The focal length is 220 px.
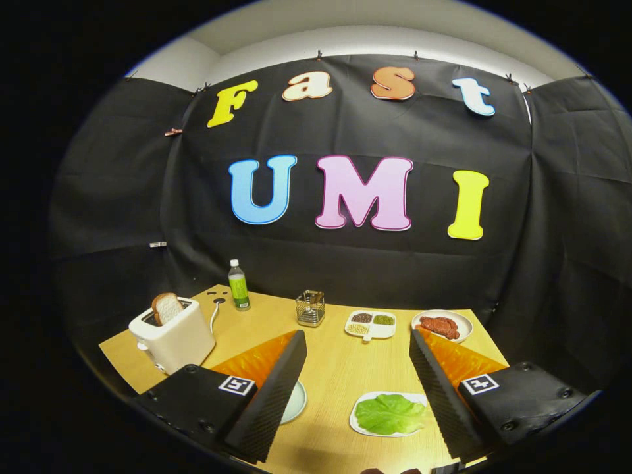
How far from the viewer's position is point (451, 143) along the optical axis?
2.133ft

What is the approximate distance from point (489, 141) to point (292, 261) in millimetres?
1023

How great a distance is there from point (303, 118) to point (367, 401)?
42.65 inches

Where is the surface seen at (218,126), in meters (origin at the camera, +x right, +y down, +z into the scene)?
(-0.558, -0.659, 0.919)

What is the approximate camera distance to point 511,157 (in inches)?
22.65

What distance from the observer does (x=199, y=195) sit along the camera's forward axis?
0.988m

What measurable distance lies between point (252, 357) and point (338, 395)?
0.381m

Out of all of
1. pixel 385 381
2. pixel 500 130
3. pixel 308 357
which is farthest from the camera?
pixel 500 130

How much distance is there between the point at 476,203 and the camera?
66.0 cm

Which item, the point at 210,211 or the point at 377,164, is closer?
the point at 377,164

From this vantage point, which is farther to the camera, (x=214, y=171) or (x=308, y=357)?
(x=214, y=171)

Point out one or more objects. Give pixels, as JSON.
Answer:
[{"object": "green leafy lettuce", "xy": [390, 414]}, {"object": "bread slice", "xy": [166, 307]}, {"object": "cream toaster", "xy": [176, 342]}]

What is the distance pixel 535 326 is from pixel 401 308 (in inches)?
26.51

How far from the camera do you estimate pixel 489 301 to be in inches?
27.00

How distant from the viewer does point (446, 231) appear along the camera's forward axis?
704 mm

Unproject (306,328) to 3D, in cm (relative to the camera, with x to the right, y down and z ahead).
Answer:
(-4.2, 32.6, 62.8)

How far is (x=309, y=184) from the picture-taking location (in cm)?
81.9

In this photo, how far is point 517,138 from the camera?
1.776ft
